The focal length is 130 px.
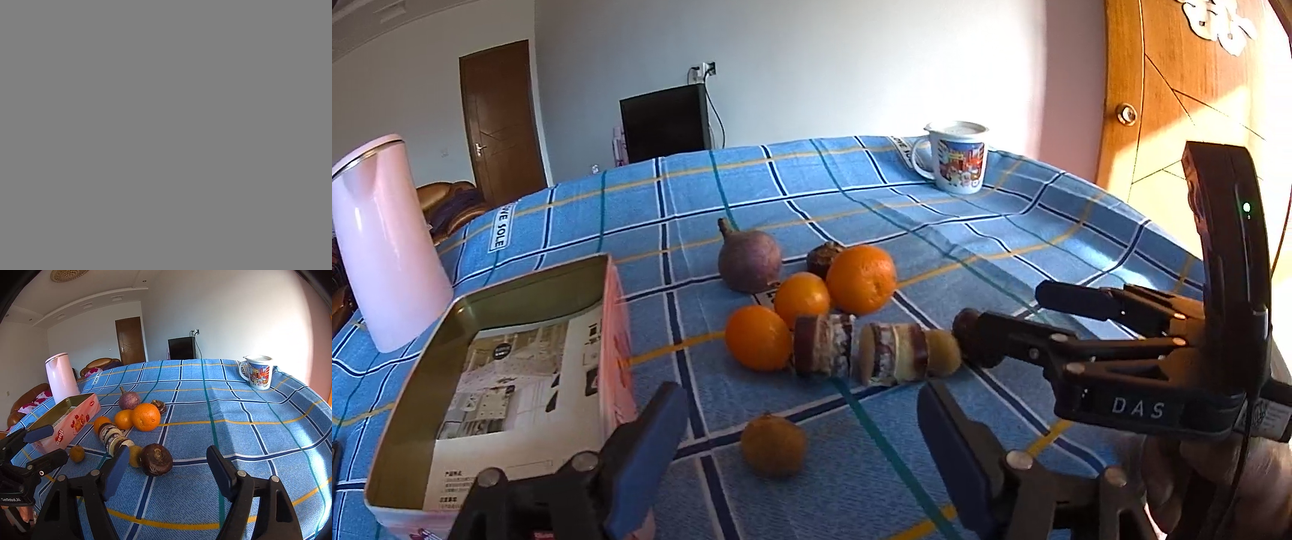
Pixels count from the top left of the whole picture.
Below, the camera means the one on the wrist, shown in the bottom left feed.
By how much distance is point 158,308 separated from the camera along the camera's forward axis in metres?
2.25

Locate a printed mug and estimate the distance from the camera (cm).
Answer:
(258, 372), 28.7 cm

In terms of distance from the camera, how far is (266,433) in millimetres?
163

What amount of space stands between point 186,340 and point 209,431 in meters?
1.69

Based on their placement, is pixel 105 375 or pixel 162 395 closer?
pixel 162 395

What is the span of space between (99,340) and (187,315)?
127.08 inches

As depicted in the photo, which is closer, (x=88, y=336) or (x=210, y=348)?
(x=210, y=348)

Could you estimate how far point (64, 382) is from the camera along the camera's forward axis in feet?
1.28

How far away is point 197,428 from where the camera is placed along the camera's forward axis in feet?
0.65

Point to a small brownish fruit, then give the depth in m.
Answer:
(77,453), 0.150 m

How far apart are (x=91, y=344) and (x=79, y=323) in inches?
38.61

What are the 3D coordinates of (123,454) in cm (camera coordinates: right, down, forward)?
(-3.6, 3.4, 9.7)

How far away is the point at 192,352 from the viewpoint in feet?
4.96

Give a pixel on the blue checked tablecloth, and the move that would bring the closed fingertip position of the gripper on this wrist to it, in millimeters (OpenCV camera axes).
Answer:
(239, 415), offset (130, -32, 80)

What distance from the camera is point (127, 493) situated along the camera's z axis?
4.54 inches

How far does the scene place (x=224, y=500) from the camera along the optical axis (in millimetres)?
95

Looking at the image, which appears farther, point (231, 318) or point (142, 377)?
point (231, 318)

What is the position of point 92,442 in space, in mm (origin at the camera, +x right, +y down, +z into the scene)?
(-132, 51, 194)

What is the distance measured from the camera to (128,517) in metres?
0.09

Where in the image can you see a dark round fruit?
(157,462)

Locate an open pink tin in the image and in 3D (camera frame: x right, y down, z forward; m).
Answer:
(68, 415), at (-0.201, 0.005, 0.203)

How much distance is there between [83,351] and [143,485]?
181.44 inches

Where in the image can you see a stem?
(122,389)
